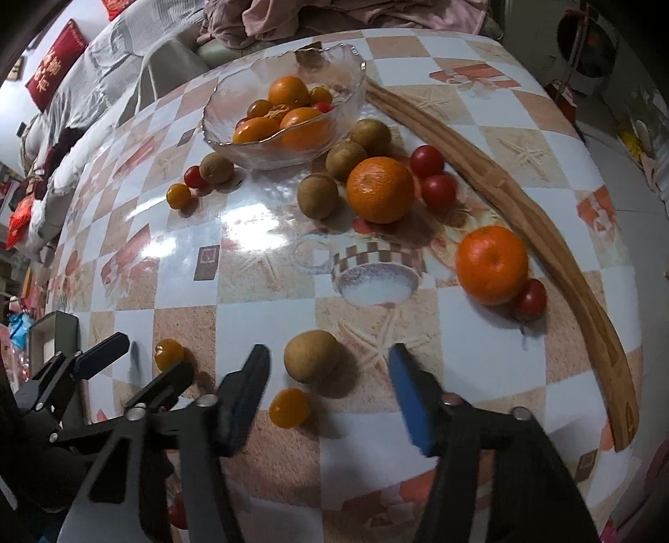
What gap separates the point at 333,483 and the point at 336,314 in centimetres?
9.8

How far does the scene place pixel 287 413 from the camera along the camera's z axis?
0.367ft

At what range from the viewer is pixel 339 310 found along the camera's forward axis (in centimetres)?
13.8

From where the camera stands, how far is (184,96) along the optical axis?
0.255 m

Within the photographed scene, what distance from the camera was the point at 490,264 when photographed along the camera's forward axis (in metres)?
0.098

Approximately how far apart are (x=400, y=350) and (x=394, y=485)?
3.19 inches

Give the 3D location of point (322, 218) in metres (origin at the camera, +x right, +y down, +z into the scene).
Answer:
(-0.004, -0.039, 0.149)

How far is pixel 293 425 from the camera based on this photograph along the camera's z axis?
11.3cm

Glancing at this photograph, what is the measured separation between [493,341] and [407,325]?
0.050m

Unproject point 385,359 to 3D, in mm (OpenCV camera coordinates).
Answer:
(29, 38, 126)

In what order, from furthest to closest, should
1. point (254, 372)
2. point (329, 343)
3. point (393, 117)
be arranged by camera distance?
point (393, 117)
point (329, 343)
point (254, 372)

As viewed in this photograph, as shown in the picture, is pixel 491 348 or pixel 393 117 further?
pixel 393 117

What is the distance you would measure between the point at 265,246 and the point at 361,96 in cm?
11.6

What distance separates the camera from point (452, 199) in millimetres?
127

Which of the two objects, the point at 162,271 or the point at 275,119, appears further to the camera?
the point at 162,271

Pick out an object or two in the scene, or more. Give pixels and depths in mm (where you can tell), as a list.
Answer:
- brown longan (312, 356): 114 mm
- glass bowl (216, 125)
- curved wooden strip (544, 234): 109 mm

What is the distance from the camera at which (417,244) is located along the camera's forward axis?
0.451 ft

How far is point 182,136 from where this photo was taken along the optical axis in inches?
8.86
